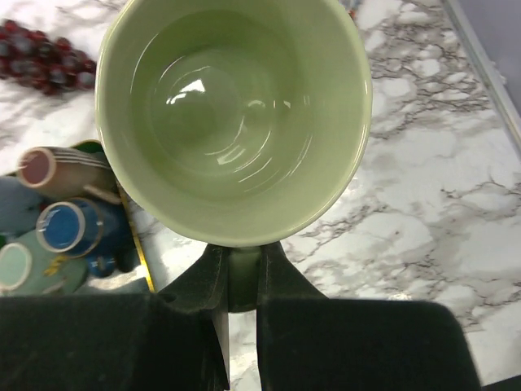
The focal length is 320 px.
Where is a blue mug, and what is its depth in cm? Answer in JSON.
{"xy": [76, 227], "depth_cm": 31.1}
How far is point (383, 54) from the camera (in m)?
0.380
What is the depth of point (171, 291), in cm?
8.1
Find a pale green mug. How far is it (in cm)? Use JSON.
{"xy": [234, 102], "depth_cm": 14.8}
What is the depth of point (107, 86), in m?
0.090
